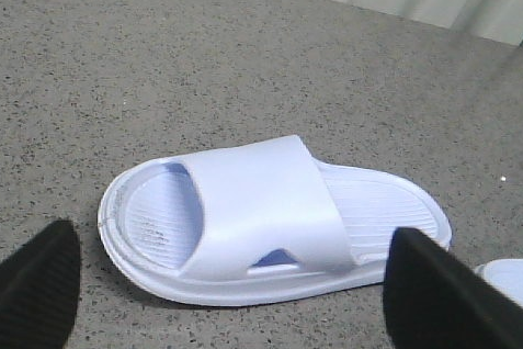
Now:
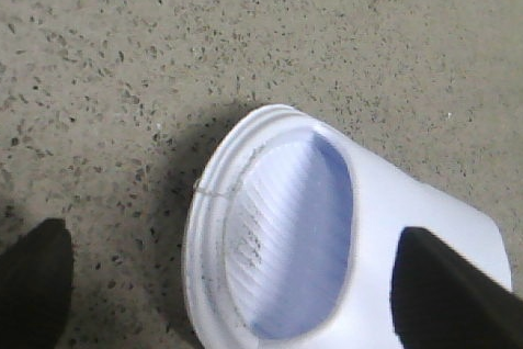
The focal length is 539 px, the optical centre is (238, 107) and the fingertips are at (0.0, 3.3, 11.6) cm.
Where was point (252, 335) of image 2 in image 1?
[174, 269]
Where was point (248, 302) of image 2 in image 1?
[168, 260]
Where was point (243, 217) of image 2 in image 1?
[139, 225]
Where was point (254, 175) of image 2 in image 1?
[134, 203]
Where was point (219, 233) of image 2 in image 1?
[117, 233]
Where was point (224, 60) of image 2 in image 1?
[97, 169]
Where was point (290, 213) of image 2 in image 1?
[176, 212]
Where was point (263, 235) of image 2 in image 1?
[162, 228]
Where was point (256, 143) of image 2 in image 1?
[117, 188]
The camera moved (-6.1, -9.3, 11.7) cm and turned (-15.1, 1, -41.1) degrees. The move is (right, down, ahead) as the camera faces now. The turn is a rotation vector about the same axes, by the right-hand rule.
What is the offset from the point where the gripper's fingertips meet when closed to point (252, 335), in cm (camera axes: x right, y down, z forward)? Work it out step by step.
Match in image 1: (174, 269)
Lens distortion: small
Without the rotation = (174, 269) rotated by (15.1, -1, 41.1) degrees = (127, 52)
Shift in y = 52 - 335 = -283 px
Pixels from centre = 52 - 107 = -55 px
Depth = (focal length · move down - pixels from centre · move ahead) / shift = (539 · (-9.3) - (-55) · 11.7) / (-283) = (-5012.7 - (-643.5)) / (-283) = -4369.2 / (-283) = 15.4 cm
Right of the camera = (x - centre x) · depth / focal length = (252 - 238) · 15.4 / 539 = 0.4 cm
Down from the camera = (y - centre y) · depth / focal length = (335 - 107) · 15.4 / 539 = 6.5 cm
Offset = (right, down, depth) - fingertips = (0.4, 6.5, 15.4) - (0.0, 3.3, 11.6) = (0.4, 3.2, 3.8) cm
Between the fingers? no
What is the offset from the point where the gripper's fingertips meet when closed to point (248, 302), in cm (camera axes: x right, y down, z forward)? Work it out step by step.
Match in image 1: (168, 260)
Lens distortion: small
Without the rotation = (168, 260) rotated by (15.1, -1, 41.1) degrees = (128, 42)
Shift in y = 42 - 302 = -260 px
Pixels from centre = 42 - 107 = -65 px
Depth = (focal length · move down - pixels from centre · move ahead) / shift = (539 · (-9.3) - (-65) · 11.7) / (-260) = (-5012.7 - (-760.5)) / (-260) = -4252.2 / (-260) = 16.4 cm
Right of the camera = (x - centre x) · depth / focal length = (248 - 238) · 16.4 / 539 = 0.3 cm
Down from the camera = (y - centre y) · depth / focal length = (302 - 107) · 16.4 / 539 = 5.9 cm
Offset = (right, down, depth) - fingertips = (0.3, 5.9, 16.4) - (0.0, 3.3, 11.6) = (0.3, 2.6, 4.8) cm
Between the fingers? no
